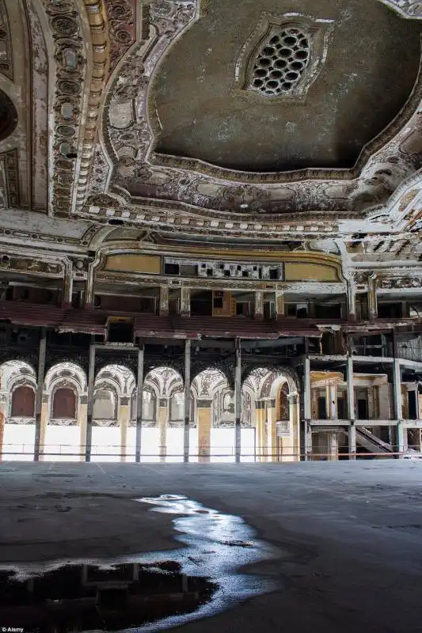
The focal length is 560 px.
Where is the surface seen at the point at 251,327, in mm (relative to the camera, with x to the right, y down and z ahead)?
(1720, 455, 23906)

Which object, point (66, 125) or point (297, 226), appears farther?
point (297, 226)

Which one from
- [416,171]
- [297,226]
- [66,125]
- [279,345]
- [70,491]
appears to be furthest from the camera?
[279,345]

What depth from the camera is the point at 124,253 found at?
935 inches

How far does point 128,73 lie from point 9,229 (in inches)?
373

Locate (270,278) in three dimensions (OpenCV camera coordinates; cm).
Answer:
(264, -167, 2495)

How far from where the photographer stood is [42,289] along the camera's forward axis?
2402cm

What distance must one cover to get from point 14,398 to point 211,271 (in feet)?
47.5

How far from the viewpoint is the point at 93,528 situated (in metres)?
4.68

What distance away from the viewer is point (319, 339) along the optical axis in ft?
87.1

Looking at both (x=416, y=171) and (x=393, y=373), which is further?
(x=393, y=373)

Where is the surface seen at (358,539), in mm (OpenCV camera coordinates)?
(1142, 1728, 4352)

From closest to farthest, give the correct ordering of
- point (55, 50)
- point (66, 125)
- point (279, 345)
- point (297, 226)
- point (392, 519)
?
point (392, 519) < point (55, 50) < point (66, 125) < point (297, 226) < point (279, 345)

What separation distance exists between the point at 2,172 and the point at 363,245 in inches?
579

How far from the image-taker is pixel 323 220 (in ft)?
68.0

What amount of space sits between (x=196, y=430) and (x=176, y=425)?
1.76m

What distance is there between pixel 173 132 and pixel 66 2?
7037 millimetres

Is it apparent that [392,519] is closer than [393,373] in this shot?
Yes

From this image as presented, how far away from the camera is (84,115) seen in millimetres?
14188

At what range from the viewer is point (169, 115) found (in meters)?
16.5

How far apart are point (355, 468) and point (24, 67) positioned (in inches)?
499

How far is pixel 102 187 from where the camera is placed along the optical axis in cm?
1844

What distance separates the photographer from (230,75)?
51.7 ft
